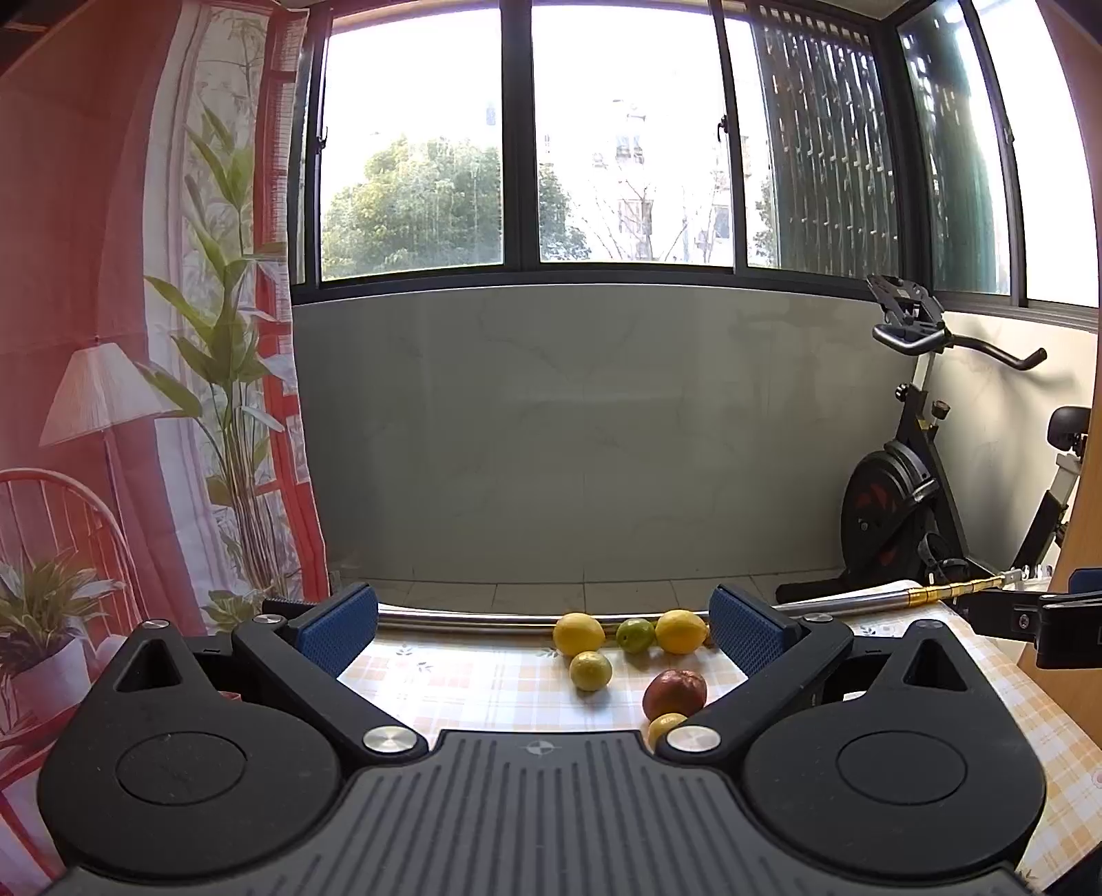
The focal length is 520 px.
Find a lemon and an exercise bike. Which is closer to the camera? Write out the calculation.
Lemon: pixel (679, 630), depth ≈ 59.2 cm
Exercise bike: pixel (901, 521), depth ≈ 116.2 cm
Depths: 59.2 < 116.2
Closer: lemon
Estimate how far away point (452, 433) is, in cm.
163.8
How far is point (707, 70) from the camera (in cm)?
137.5
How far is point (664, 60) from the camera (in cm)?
138.0
